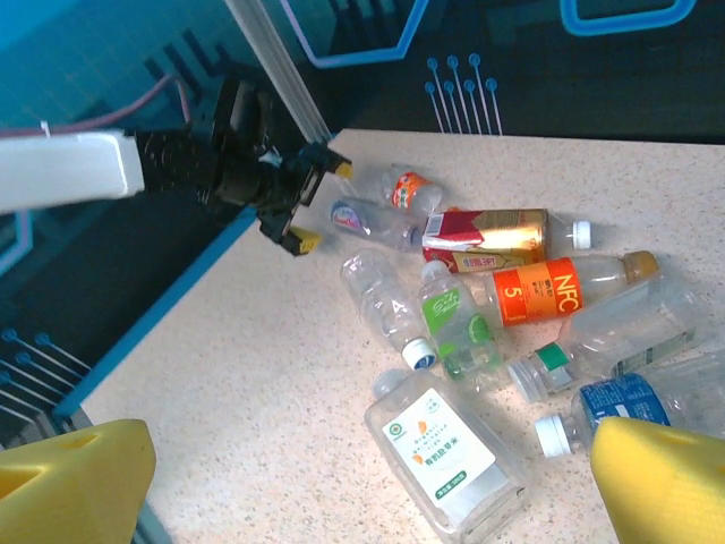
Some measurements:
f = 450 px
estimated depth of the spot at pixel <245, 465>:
0.495 metres
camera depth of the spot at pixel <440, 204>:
0.599 metres
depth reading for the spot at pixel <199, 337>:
0.678 metres
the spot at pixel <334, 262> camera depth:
0.663 metres
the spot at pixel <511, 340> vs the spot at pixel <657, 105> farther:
the spot at pixel <657, 105>
